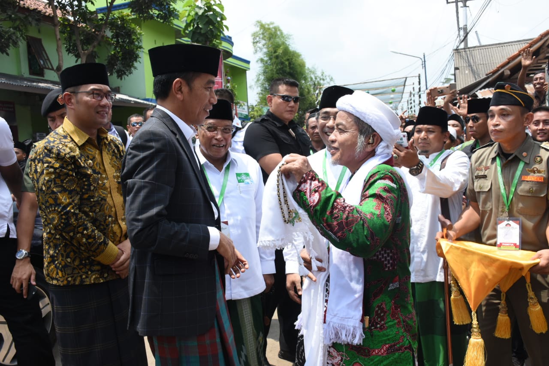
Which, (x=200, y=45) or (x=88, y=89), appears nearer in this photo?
(x=200, y=45)

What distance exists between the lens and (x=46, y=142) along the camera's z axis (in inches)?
105

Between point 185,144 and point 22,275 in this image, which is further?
point 22,275

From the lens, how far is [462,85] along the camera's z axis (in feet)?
58.1

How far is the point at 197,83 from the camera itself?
7.09 ft

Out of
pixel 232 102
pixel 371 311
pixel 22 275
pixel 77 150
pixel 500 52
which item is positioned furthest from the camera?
pixel 500 52

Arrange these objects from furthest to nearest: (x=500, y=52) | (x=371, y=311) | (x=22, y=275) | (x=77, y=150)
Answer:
(x=500, y=52) > (x=22, y=275) > (x=77, y=150) > (x=371, y=311)

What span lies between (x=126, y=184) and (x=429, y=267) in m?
2.76

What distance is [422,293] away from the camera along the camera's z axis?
150 inches

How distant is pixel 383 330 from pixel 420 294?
1987 millimetres

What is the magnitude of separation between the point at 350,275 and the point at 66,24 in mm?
15144

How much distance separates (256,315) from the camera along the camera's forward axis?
327 centimetres

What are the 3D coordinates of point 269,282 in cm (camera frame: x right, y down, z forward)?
(-4, 80, 345)

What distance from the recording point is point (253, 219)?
130 inches

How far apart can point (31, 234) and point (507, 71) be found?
857cm

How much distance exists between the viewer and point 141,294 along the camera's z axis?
2020 millimetres

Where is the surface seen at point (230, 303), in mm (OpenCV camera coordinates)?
(-322, 878, 3146)

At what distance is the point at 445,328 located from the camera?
12.3ft

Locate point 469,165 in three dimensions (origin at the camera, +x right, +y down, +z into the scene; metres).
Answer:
(1.71, -0.15, 3.81)

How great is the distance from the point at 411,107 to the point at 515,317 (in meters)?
18.0

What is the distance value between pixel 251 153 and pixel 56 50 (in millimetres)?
15842

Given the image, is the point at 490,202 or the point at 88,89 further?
the point at 490,202

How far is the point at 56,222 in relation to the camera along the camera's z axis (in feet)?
8.39
